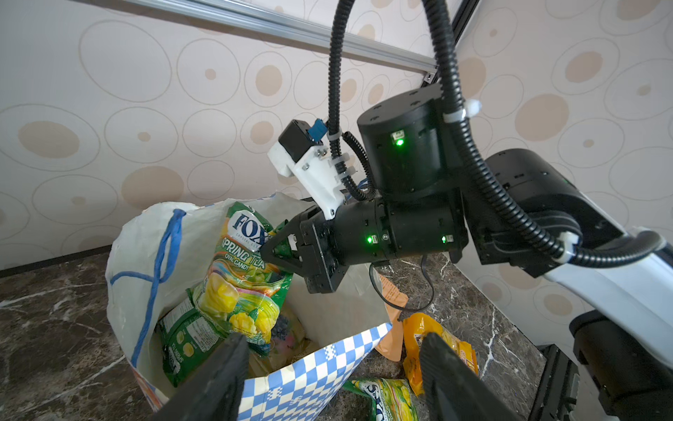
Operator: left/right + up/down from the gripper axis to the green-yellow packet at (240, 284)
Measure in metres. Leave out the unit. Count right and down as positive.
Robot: (-0.099, 0.095)
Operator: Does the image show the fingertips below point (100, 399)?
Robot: no
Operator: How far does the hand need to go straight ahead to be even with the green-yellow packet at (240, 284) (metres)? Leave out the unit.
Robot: 0.136
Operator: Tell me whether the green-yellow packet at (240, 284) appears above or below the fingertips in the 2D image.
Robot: above
